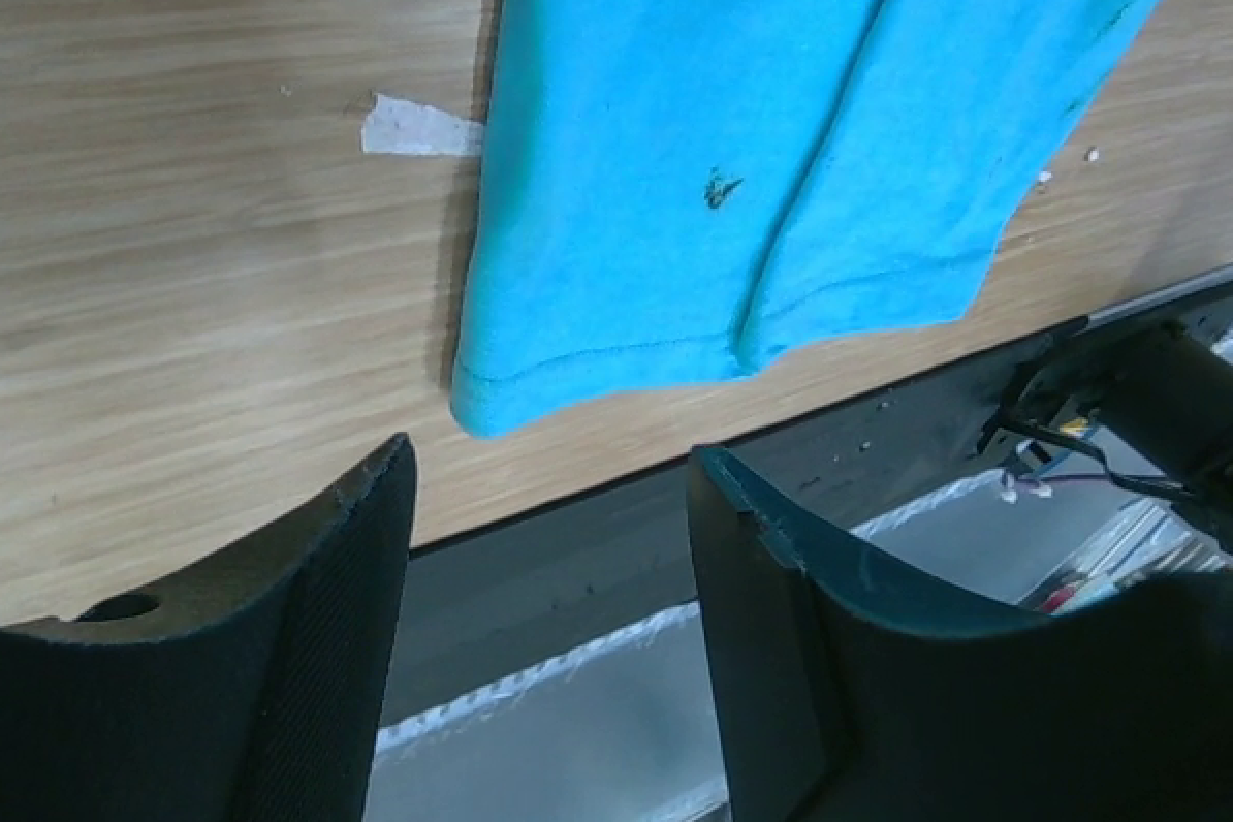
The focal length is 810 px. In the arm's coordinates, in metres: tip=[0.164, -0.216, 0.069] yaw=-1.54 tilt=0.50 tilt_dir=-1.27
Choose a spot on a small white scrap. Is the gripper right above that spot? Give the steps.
Small white scrap: at (414, 124)
Where the gripper would land: (435, 273)
Offset right in the image ≈ -0.001 m
Offset up in the image ≈ 0.039 m
Image right, in the arm's axes = (cos(yaw), sin(yaw)) = (cos(-1.54), sin(-1.54)) = (0.031, -1.000)
Image up, in the arm's axes = (-sin(yaw), cos(yaw)) = (1.000, 0.031)
Move = offset right * image right + offset up * image up = -0.001 * (0.031, -1.000) + 0.039 * (1.000, 0.031) = (0.039, 0.002) m
Target = tip + move = (0.164, -0.216) + (0.039, 0.002) = (0.203, -0.214) m
Length of the move = sqrt(0.039^2 + 0.002^2) = 0.039 m
Lined up (within 0.02 m)? 0.039 >= 0.02, so no
